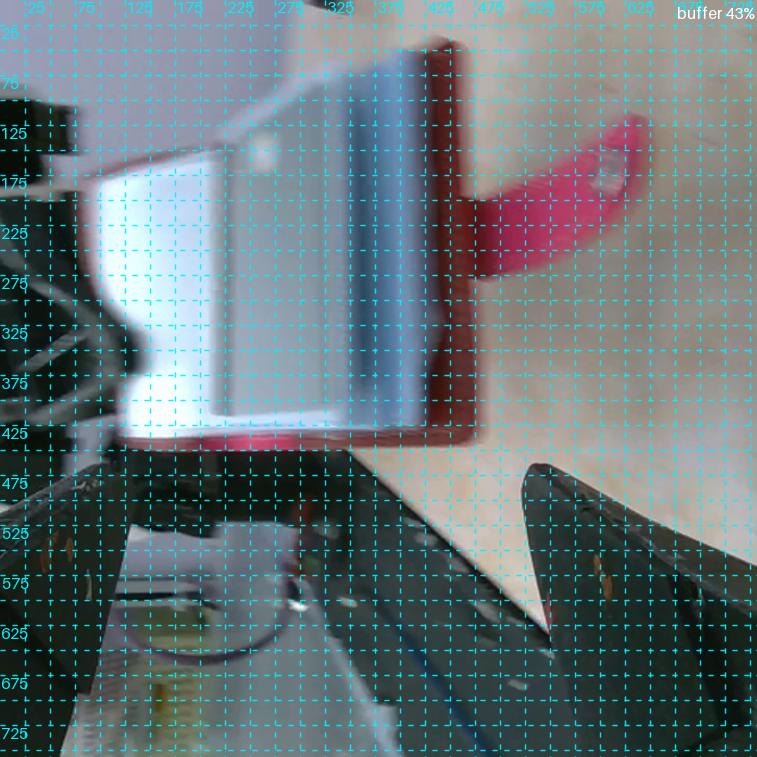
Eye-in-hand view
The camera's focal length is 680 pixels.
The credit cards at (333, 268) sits 6.2 cm from the gripper's fingertips.
